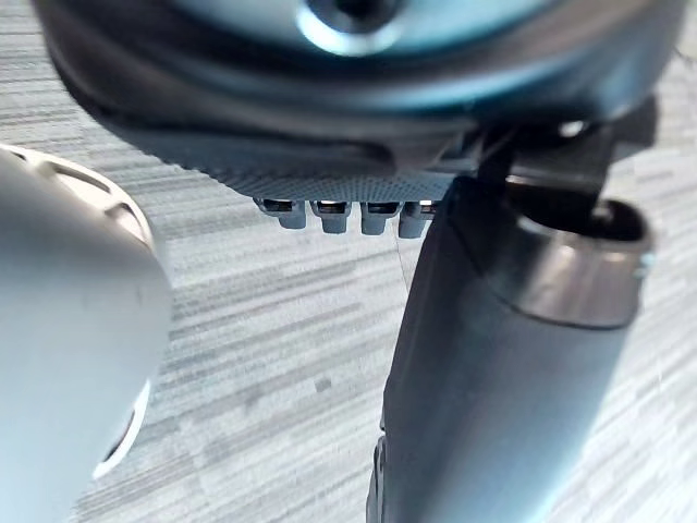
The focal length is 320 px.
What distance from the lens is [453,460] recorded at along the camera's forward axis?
0.052 m

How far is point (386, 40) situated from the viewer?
40 millimetres

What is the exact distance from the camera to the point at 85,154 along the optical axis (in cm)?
49.9

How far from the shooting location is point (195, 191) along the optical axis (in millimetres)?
565

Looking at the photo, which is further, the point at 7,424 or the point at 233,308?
the point at 233,308

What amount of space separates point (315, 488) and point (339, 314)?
0.369m

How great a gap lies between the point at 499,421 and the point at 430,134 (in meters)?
0.044

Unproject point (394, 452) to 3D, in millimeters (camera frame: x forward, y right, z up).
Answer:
(63, 6, -33)

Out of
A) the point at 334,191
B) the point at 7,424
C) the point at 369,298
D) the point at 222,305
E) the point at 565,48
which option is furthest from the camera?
the point at 369,298

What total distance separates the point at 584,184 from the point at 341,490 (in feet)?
2.691

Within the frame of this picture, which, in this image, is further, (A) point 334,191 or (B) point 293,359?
(B) point 293,359

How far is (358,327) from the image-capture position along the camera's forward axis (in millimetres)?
710

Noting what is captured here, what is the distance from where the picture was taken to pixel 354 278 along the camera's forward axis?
70.0cm

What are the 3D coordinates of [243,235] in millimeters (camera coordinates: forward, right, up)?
(601, -220, 82)

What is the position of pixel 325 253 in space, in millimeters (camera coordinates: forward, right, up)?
(670, -76, 55)

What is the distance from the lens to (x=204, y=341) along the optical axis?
1.905 ft

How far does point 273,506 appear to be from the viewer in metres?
0.648

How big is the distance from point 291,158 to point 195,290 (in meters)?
0.588

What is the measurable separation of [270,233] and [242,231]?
51mm

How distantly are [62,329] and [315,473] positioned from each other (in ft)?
2.167

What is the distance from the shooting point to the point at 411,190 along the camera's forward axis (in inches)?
2.70

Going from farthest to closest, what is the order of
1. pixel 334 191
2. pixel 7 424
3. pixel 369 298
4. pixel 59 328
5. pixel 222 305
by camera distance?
1. pixel 369 298
2. pixel 222 305
3. pixel 59 328
4. pixel 7 424
5. pixel 334 191
